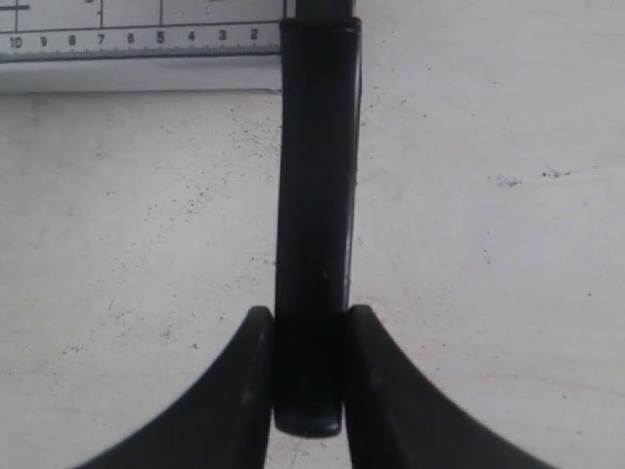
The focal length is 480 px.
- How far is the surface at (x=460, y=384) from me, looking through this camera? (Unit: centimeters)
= 16.2
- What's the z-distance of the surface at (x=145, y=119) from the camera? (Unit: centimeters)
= 17.4
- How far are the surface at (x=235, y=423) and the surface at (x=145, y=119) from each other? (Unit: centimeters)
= 13.2
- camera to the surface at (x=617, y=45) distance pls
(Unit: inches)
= 5.9
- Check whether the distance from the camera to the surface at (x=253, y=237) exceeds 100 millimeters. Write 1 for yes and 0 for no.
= 1
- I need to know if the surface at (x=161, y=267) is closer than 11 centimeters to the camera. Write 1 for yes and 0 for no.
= 0
